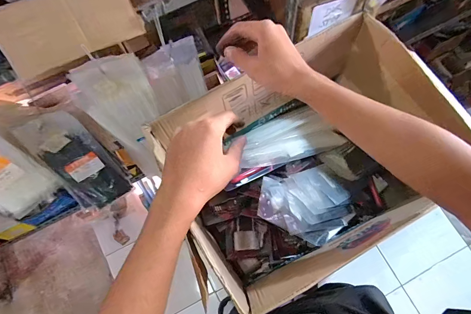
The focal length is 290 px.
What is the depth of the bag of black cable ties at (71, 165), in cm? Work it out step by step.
Endpoints: (35, 116), (116, 200)
Physical size ≈ 23.3 cm
Size in pixels = √((116 − 35)² + (200 − 116)²) = 117 px
Depth = focal length × physical size ÷ size in pixels = 290 × 23.3 ÷ 117 = 57.8 cm
